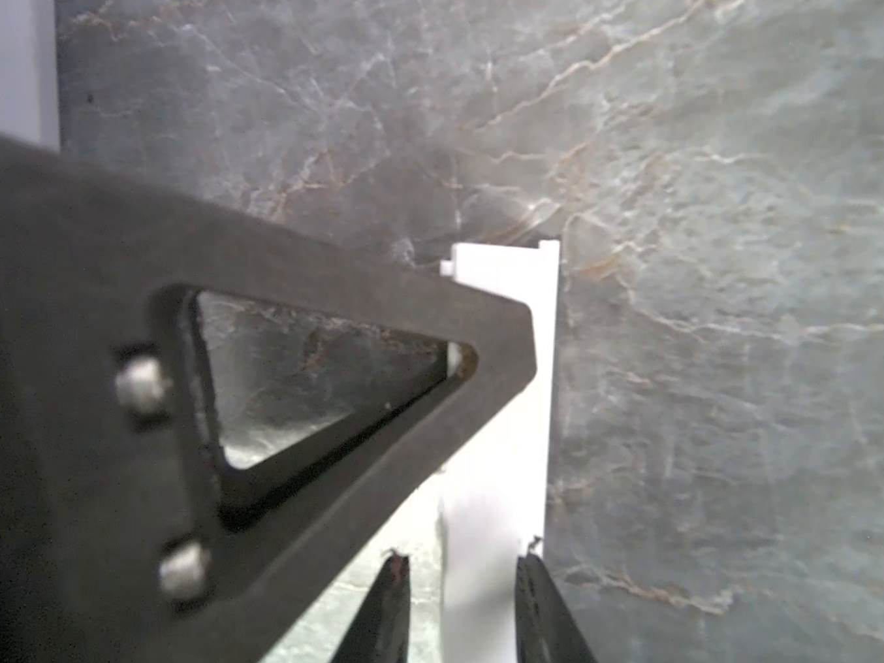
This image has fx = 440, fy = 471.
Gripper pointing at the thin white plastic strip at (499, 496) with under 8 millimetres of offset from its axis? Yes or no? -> No.
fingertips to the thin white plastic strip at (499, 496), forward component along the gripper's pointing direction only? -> Roughly 0.7 centimetres ahead of the tips.
